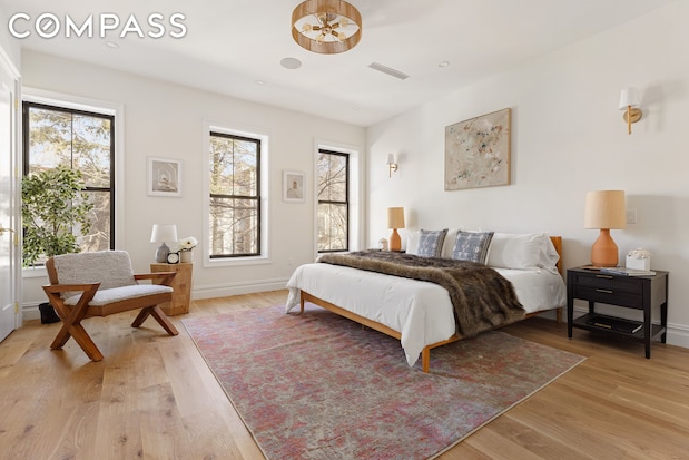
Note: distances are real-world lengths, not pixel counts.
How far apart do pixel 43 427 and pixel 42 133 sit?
3.40 meters

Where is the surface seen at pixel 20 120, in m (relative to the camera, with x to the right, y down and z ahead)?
(-3.11, -1.05, 3.13)

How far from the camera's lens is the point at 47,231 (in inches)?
128

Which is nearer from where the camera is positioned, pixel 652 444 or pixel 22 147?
pixel 652 444

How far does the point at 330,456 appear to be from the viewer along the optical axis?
1436 millimetres

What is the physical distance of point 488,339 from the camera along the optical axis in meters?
2.89

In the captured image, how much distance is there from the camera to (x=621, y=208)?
108 inches

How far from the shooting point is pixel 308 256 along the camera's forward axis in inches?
212

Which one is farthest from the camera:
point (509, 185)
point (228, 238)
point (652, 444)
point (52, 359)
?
point (228, 238)

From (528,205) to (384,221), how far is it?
7.75 ft

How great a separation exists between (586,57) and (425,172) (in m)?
2.19

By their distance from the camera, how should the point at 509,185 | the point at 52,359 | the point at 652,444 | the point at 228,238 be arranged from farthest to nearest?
1. the point at 228,238
2. the point at 509,185
3. the point at 52,359
4. the point at 652,444

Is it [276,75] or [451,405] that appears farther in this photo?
[276,75]

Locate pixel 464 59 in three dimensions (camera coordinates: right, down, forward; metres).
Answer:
(1.32, -1.88, 3.62)

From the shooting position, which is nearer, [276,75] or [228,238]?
[276,75]

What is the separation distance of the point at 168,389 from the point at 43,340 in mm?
1674

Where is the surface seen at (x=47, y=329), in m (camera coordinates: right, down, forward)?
(-2.80, 0.93, 3.08)

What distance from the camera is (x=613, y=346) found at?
269 centimetres

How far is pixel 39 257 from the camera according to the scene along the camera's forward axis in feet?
11.2

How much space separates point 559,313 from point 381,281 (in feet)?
6.86

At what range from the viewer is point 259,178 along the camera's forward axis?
5.08 metres

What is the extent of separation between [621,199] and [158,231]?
452cm

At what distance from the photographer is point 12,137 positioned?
2.96 metres
